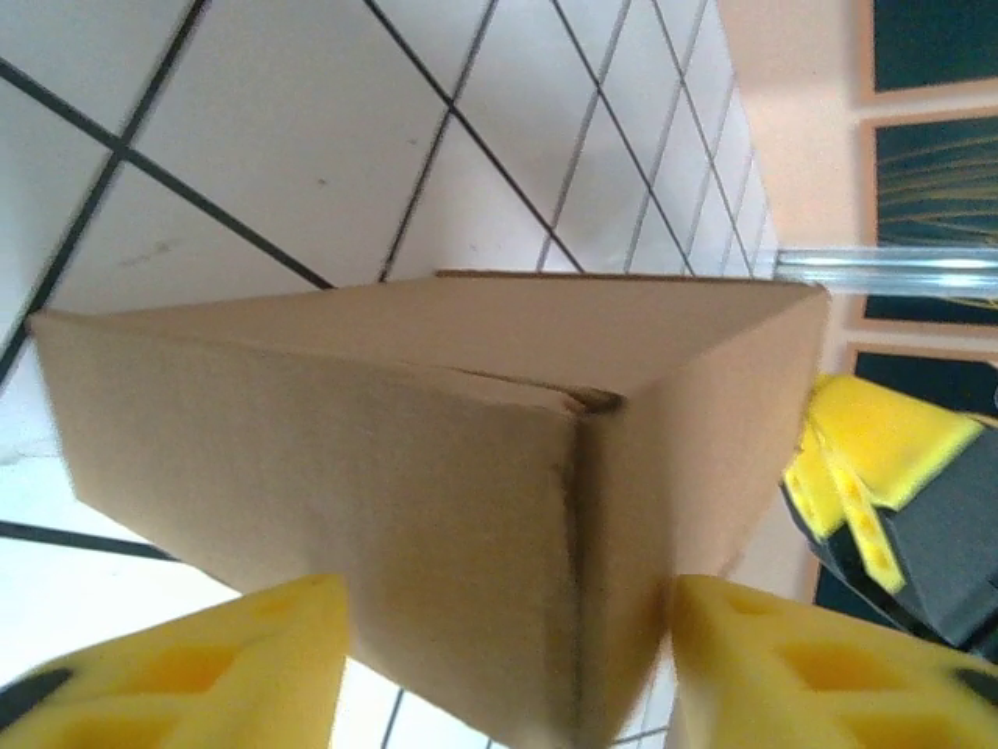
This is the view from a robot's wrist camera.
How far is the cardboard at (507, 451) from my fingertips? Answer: Around 4 cm, I'd say.
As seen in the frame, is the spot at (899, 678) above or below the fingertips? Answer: In the frame, the spot at (899, 678) is below the fingertips.
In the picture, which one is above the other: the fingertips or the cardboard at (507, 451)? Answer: In the picture, the cardboard at (507, 451) is above the fingertips.
